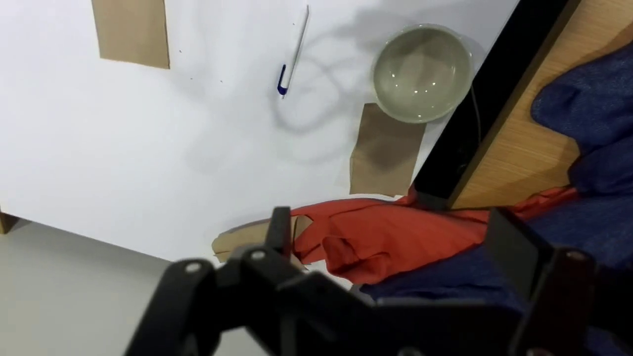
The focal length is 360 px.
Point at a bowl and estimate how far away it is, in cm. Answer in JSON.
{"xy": [423, 69], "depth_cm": 52.0}
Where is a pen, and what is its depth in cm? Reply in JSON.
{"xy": [291, 63], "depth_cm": 53.5}
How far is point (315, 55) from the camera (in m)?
0.525
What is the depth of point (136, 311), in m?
0.773
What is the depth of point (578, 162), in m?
0.573
